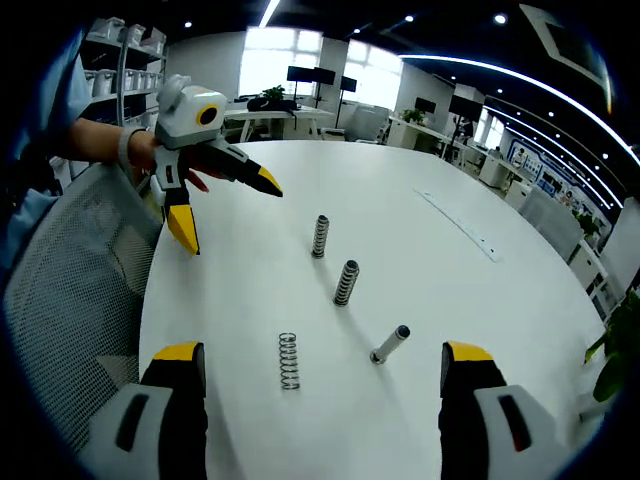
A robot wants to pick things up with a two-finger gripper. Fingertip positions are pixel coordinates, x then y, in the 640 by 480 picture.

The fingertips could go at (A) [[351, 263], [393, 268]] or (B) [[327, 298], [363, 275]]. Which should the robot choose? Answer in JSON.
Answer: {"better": "B", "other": "misses"}

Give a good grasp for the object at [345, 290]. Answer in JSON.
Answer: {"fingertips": [[327, 273], [364, 299]]}

